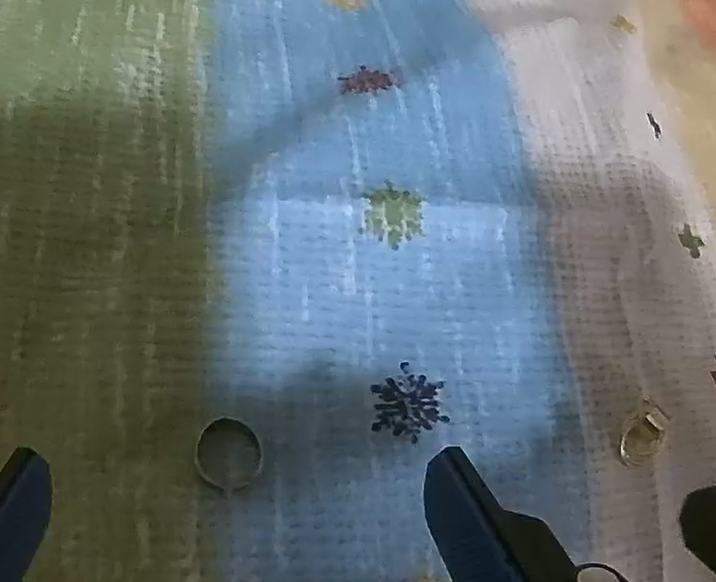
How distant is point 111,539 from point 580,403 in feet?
0.482

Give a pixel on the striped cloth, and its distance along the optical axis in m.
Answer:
[125,96], 0.186 m

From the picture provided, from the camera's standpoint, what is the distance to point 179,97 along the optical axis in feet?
0.631

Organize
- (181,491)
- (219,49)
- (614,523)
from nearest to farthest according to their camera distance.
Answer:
(181,491) < (614,523) < (219,49)

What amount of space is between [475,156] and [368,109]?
0.041 m

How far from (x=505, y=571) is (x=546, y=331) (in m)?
0.121

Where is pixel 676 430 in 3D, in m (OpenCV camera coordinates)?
(0.117, 0.048, 0.196)

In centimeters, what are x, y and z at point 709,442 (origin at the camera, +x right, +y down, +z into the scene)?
(13.5, 5.4, 19.8)

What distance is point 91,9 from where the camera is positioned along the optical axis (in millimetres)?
196

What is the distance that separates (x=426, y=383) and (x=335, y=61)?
12.2cm

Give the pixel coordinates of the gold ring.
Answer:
(643, 432)

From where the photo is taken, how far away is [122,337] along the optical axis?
0.156 metres

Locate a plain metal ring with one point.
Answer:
(228, 453)

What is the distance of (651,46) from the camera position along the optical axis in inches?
11.34

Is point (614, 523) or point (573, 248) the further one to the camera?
point (573, 248)

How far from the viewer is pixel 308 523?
15.2cm

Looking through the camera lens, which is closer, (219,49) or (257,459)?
(257,459)

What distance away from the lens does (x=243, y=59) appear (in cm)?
20.6

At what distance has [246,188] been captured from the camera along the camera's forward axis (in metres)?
0.182

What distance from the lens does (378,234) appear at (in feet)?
0.619
